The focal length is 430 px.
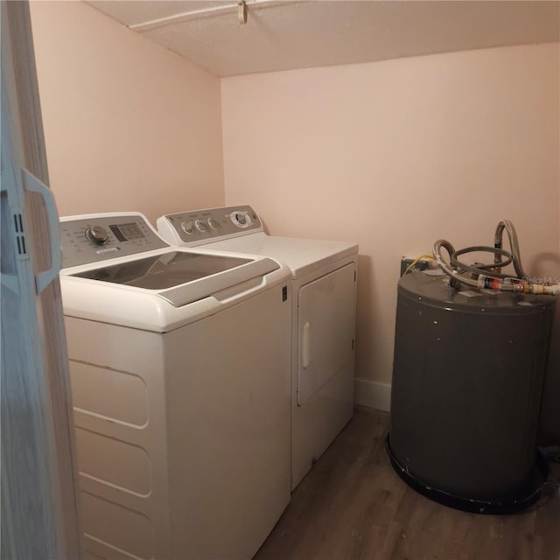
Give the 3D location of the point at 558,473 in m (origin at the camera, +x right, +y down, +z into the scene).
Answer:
(1.20, 0.84, 1.86)

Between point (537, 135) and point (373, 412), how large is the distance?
1564 millimetres

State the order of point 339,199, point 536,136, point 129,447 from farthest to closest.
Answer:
point 339,199, point 536,136, point 129,447

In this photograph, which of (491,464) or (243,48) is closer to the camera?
(491,464)

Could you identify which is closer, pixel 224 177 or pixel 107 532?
pixel 107 532

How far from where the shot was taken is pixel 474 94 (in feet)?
6.27

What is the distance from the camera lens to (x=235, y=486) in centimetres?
126

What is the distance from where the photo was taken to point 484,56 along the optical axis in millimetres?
1865

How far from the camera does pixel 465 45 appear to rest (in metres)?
1.83

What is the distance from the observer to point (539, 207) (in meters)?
1.90

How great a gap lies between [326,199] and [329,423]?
1.14 m

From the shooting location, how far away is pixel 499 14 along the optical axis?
154cm

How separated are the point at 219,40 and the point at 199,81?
410 mm

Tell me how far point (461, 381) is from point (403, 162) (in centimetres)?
108

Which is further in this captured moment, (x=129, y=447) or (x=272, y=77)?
(x=272, y=77)

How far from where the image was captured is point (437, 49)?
189 centimetres

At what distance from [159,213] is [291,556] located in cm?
152

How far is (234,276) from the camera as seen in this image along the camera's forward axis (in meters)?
1.22

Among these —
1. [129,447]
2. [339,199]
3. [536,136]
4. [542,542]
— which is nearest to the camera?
[129,447]

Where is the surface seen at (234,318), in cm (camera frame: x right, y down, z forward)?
(-13, 10, 118)

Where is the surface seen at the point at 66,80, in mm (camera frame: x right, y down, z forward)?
(-764, -711, 1536)

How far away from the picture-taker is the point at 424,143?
204cm

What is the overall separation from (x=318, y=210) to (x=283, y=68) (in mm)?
744
